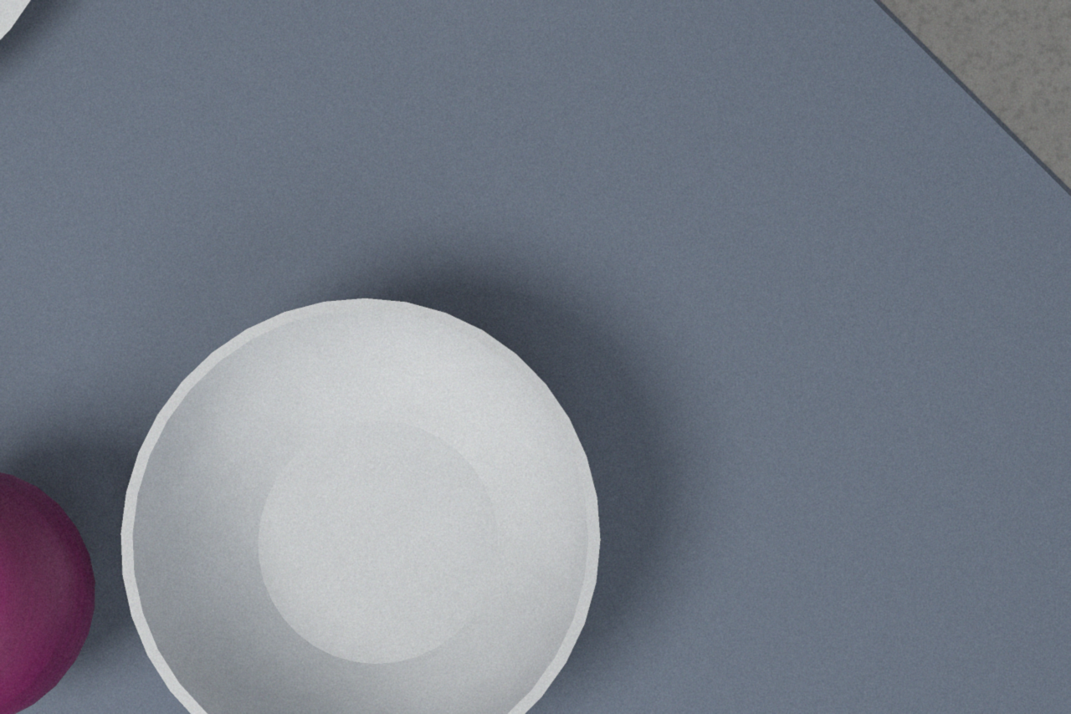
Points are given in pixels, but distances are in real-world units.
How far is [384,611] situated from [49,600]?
3.56 inches

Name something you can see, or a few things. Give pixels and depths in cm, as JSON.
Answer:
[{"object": "bowl", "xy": [361, 521], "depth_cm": 52.0}]

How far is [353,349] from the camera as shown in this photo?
510mm

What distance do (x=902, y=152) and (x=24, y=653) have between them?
0.268m

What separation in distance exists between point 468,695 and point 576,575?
44 millimetres

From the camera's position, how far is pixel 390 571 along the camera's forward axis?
518 millimetres

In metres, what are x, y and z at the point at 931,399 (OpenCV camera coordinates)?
(0.107, 0.011, 0.518)

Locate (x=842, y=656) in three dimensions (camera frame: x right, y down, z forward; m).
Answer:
(0.082, 0.080, 0.511)

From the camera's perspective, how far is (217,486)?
515 millimetres

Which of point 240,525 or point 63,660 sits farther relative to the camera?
point 240,525

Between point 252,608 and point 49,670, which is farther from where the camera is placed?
point 252,608

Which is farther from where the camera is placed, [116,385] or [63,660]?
[116,385]

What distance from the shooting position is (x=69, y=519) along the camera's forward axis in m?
0.497

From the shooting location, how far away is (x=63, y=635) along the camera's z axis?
48.1 cm

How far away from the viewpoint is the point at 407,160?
537 millimetres

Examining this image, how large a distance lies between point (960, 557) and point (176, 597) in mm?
209

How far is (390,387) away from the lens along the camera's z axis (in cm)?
51.8

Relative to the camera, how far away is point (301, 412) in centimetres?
52.0
